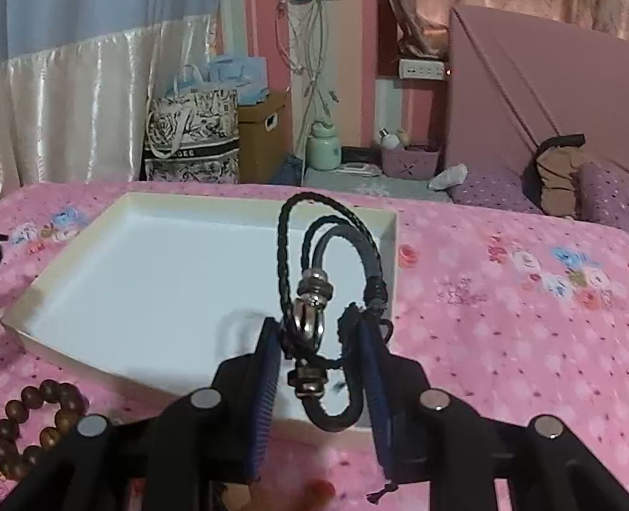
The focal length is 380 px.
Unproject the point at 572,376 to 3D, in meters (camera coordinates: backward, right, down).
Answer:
(-0.237, 0.198, 0.097)

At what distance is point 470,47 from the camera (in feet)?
3.09

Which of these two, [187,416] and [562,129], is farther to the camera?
[562,129]

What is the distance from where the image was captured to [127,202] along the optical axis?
17.22 inches

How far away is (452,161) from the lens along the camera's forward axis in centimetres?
111.0

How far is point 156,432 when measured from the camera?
6.9cm

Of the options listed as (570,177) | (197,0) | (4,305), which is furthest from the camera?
(197,0)

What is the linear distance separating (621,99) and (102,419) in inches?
56.80

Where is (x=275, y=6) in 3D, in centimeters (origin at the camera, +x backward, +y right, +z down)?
(-105.8, -13.2, -80.8)

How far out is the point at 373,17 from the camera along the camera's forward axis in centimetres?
102.5

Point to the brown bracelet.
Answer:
(34, 420)

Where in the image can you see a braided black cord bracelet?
(307, 319)

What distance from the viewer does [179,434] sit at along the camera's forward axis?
68 mm

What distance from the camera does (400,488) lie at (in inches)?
7.74

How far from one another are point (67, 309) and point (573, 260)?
0.53 meters

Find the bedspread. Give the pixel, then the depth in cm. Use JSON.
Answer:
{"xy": [535, 348], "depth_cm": 26.2}

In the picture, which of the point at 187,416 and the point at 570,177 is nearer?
the point at 187,416

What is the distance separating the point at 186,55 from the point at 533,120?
3.708ft

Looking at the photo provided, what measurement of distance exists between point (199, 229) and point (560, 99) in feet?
3.70

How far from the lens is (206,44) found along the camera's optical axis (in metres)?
1.15
